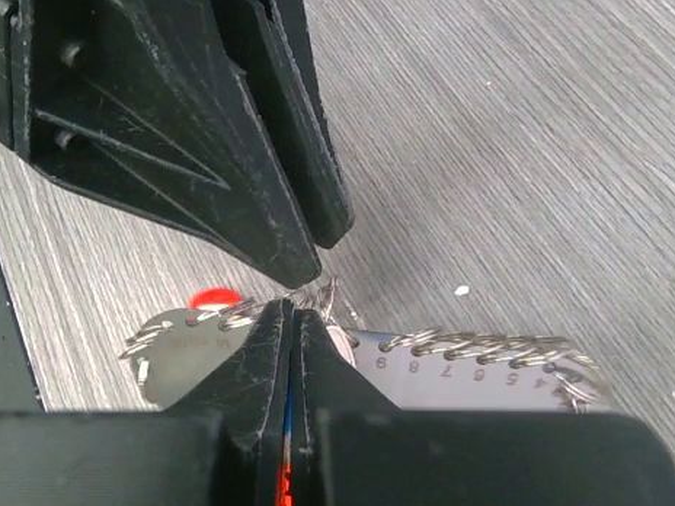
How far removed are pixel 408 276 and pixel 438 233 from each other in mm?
23

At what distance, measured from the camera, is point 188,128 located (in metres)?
0.123

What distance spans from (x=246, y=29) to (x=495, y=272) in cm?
14.5

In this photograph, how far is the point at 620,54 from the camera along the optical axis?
0.250 meters

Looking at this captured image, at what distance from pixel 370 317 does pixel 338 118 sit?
0.095 metres

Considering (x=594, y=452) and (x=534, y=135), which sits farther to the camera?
(x=534, y=135)

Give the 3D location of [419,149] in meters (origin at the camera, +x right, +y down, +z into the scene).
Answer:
(0.036, -0.046, 0.254)

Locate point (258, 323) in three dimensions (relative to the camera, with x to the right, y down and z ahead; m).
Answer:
(-0.018, 0.016, 0.129)

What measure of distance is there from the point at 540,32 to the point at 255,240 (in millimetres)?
187

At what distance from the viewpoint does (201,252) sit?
25.9cm

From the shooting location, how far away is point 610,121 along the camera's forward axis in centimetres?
24.2

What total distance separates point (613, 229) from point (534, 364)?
0.208 feet

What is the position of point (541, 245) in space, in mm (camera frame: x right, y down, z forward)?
(81, -3, 232)

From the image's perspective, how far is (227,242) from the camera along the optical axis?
15.1 centimetres

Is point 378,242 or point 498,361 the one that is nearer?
point 498,361

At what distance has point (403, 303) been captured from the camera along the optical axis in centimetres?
23.5

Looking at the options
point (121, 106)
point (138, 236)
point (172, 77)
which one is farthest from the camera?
point (138, 236)

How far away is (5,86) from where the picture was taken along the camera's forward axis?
0.117 m

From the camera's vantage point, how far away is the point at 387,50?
0.894 feet

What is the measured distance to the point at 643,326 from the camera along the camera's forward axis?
8.49 inches

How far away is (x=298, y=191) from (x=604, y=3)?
0.615 feet

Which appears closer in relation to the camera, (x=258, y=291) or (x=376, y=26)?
(x=258, y=291)

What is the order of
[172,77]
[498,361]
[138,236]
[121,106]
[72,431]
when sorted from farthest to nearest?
1. [138,236]
2. [498,361]
3. [121,106]
4. [172,77]
5. [72,431]
